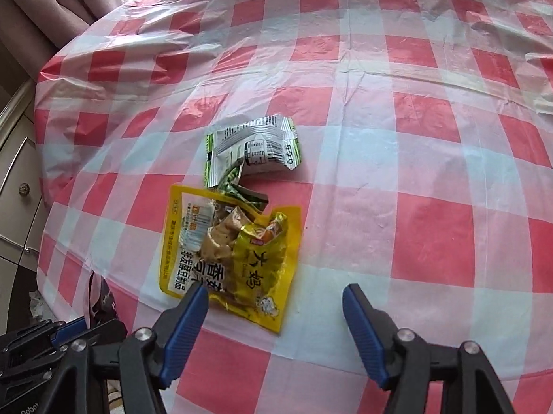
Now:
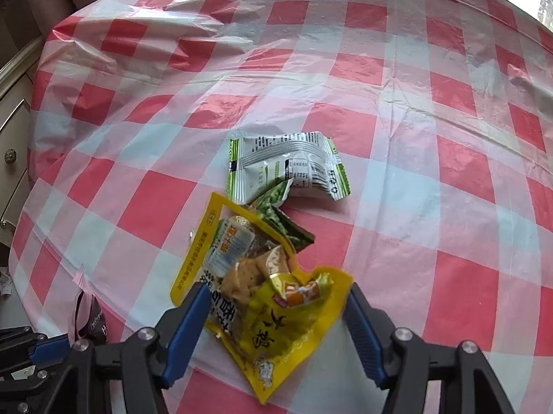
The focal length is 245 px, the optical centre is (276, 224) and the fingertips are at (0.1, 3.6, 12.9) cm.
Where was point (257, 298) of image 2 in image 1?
[238, 249]
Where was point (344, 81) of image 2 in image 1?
[303, 63]
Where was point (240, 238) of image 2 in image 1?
[204, 213]
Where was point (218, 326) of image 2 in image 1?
[213, 291]
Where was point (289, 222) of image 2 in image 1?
[245, 191]
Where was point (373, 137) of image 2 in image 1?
[329, 106]
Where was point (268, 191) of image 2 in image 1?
[230, 172]
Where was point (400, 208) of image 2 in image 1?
[357, 162]
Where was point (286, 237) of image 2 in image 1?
[247, 203]
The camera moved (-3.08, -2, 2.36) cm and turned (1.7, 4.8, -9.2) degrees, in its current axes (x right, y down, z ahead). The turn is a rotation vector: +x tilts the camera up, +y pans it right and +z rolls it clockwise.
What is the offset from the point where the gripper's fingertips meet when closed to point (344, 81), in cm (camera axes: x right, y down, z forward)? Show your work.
Same point in image 1: (303, 63)
Lens distortion: significant, but it mostly cancels in the depth
Without the rotation = (303, 63) rotated by (-1.7, -4.8, 9.2) degrees = (306, 79)
Parallax in x = 306 - 344 = -38 px
Pixels from centre = 306 - 276 = 30 px
Depth = (focal length * move right - pixels from centre * move ahead) / parallax = (245 * (-3.08) - 30 * 2.36) / (-38) = (-754.6 - 70.8) / (-38) = -825.4 / (-38) = 21.7 cm
Right of the camera ~ 7.2 cm
Down from the camera ~ -14.9 cm
From the fingertips = (right, down, depth) - fingertips = (7.2, -14.9, 21.7) - (0.1, 3.6, 12.9) = (7.1, -18.5, 8.8) cm
If I closed now, would that point be between the fingertips? no
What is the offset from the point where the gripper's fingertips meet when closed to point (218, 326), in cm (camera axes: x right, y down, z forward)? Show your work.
Same point in image 1: (213, 291)
Lens distortion: too large to triangulate
Depth by eye ~ 11.6 cm
Right of the camera ~ -3.0 cm
Down from the camera ~ 5.3 cm
From the fingertips = (right, down, depth) - fingertips = (-3.0, 5.3, 11.6) - (0.1, 3.6, 12.9) = (-3.1, 1.7, -1.3) cm
If I closed now, would that point be between the fingertips? maybe
